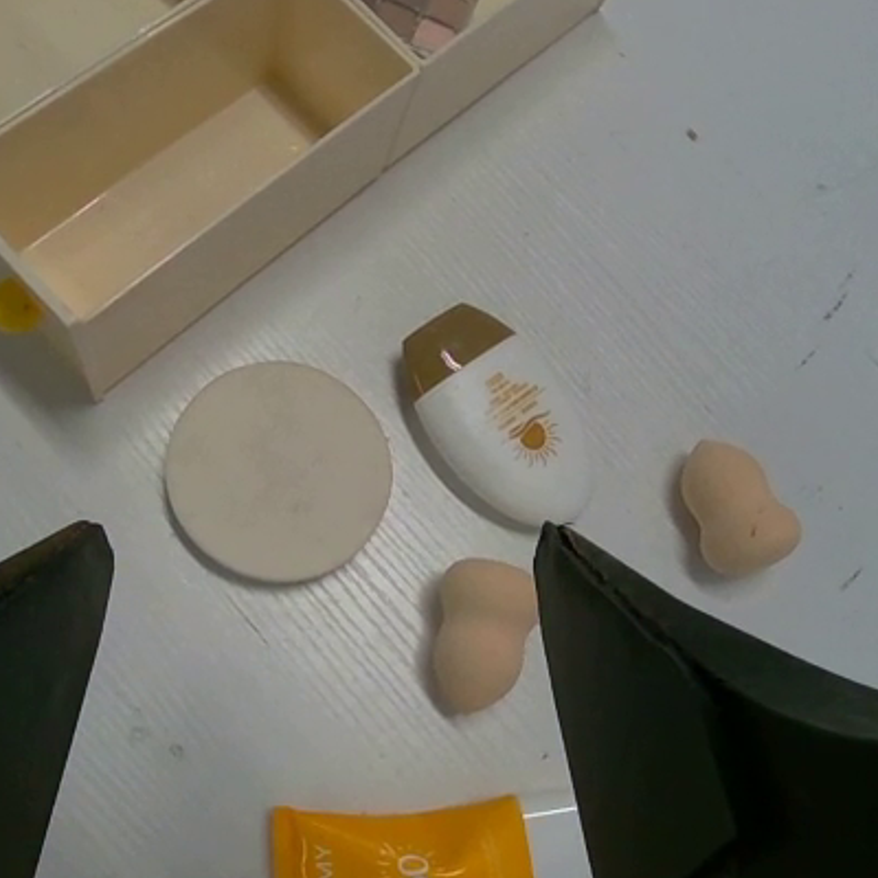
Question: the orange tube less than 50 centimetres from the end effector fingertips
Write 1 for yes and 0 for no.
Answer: 1

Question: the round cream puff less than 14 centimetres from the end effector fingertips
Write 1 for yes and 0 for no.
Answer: 0

